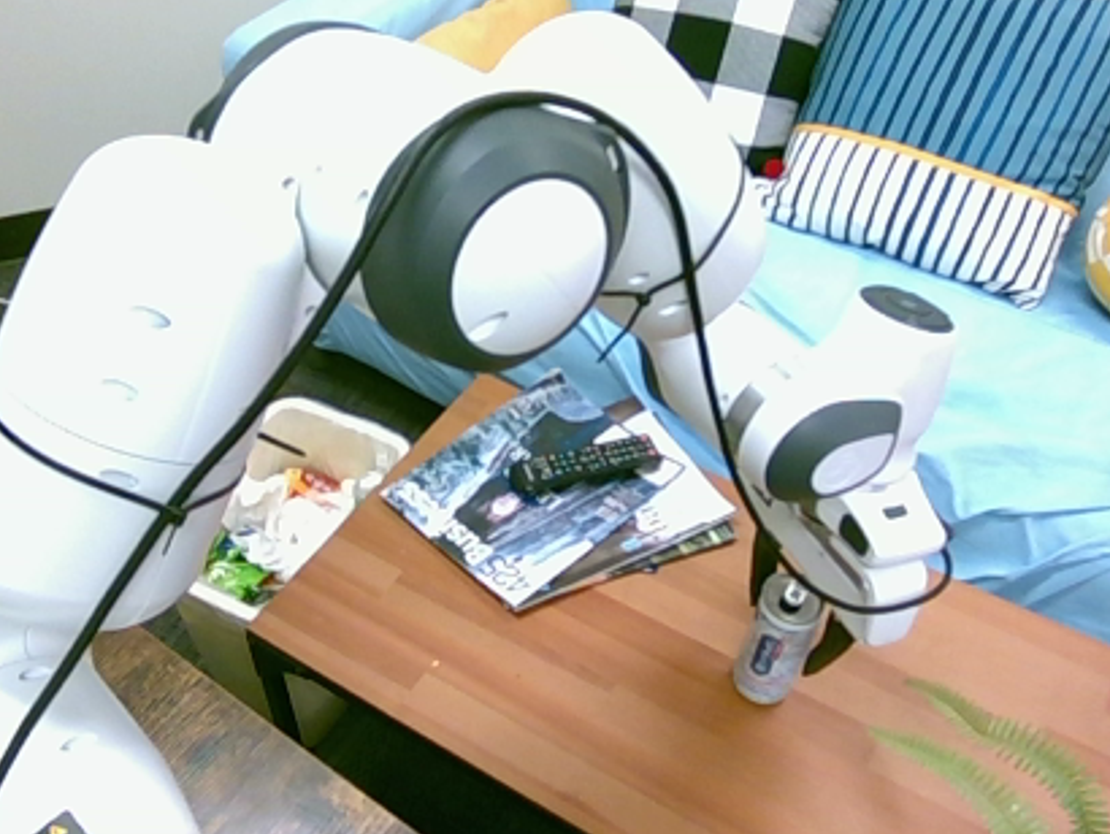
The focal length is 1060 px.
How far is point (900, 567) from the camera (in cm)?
78.2
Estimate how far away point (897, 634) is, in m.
0.807
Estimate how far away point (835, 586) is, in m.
0.838
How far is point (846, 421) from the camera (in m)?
0.691
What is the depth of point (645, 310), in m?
0.541
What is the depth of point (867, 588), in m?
0.793
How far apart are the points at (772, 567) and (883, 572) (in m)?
0.172
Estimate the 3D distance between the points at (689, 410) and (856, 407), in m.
0.117
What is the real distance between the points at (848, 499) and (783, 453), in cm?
12.0
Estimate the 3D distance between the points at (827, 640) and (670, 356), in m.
0.294
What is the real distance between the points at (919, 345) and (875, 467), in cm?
8.7
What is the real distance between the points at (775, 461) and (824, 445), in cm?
3.2
